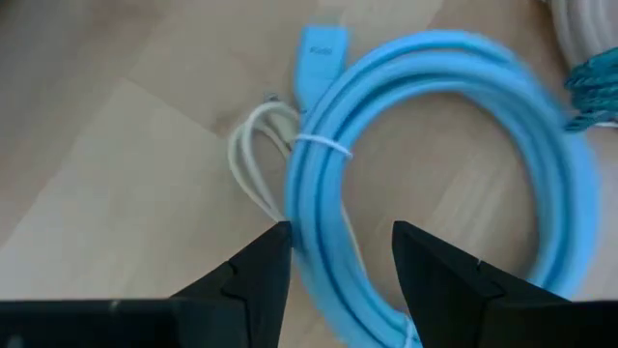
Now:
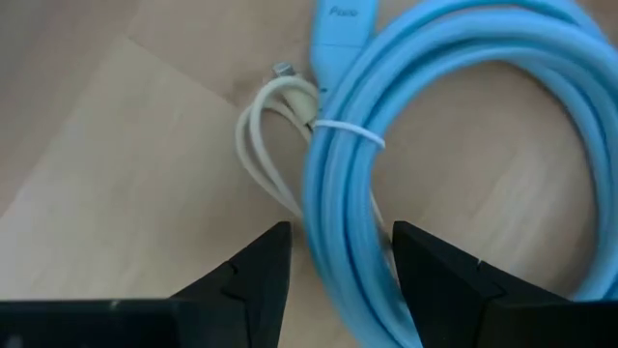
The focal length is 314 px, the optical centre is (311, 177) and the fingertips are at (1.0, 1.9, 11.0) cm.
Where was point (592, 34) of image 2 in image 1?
[520, 76]
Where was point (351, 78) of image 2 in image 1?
[327, 100]
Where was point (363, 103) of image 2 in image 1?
[335, 120]
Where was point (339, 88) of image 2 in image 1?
[316, 108]
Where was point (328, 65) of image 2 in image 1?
[308, 92]
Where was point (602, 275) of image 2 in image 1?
[543, 263]
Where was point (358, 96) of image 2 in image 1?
[331, 114]
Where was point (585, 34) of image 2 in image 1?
[514, 75]
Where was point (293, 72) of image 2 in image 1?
[278, 99]
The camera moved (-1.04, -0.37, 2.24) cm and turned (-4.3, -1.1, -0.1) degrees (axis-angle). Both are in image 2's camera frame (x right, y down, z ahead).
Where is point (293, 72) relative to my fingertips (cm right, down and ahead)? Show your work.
In image 1: (278, 99)
Lens distortion: small
Without the rotation = (278, 99) rotated by (4.3, 1.1, 0.1) degrees = (284, 74)
Parallax in x = 284 - 293 = -9 px, too small to triangulate
Depth ≈ 10.6 cm
Right of the camera = (x - centre x) × depth / focal length = (293 - 311) × 10.6 / 314 = -0.6 cm
Down from the camera = (y - centre y) × depth / focal length = (72 - 177) × 10.6 / 314 = -3.5 cm
Offset = (right, down, depth) - fingertips = (-0.6, -3.5, 10.6) - (1.0, 1.9, 11.0) = (-1.6, -5.4, -0.4) cm
Would the fingertips close on that exact spot? no
